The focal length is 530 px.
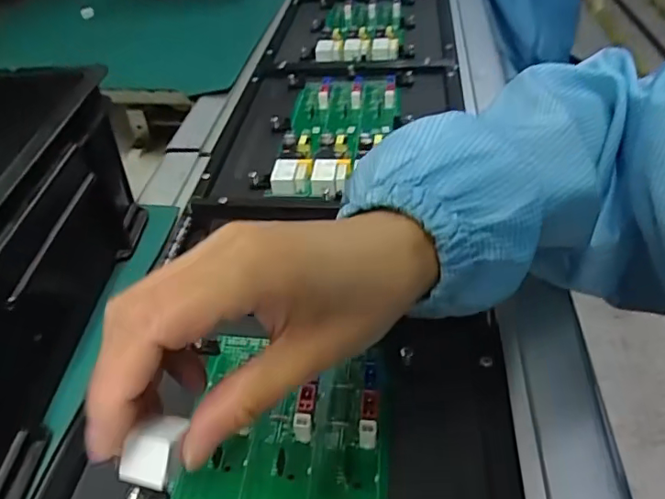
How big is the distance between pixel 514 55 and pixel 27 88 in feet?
3.37

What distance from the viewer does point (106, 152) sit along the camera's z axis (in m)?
0.37

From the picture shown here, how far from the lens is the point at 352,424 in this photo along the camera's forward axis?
0.30 metres

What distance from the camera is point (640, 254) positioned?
12.22 inches

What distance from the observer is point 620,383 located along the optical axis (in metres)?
1.12

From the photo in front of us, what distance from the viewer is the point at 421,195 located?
0.717 feet

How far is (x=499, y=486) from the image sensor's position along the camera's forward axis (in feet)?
0.94

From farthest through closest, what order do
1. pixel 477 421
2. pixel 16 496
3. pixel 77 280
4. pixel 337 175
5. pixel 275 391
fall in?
pixel 337 175 → pixel 77 280 → pixel 477 421 → pixel 16 496 → pixel 275 391

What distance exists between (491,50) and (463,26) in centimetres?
15.4

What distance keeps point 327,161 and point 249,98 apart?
0.22 m

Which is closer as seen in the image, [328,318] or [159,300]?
[159,300]

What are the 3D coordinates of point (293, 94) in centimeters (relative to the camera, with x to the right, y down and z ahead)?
(-4.7, -18.2, 62.4)

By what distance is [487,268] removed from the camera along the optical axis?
22.4cm

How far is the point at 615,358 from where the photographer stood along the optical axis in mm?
1122

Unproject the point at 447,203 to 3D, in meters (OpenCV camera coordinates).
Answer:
(0.046, -0.019, 0.221)

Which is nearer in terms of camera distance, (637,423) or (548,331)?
(548,331)

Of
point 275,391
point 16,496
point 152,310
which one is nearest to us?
point 152,310

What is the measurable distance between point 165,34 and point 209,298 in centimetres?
115.2

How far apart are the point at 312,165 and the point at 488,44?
759 millimetres

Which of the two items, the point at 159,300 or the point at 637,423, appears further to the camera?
the point at 637,423

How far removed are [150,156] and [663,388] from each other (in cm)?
107.4

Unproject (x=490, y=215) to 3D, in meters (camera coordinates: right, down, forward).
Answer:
(0.063, -0.014, 0.220)

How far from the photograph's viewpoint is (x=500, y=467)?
293 millimetres
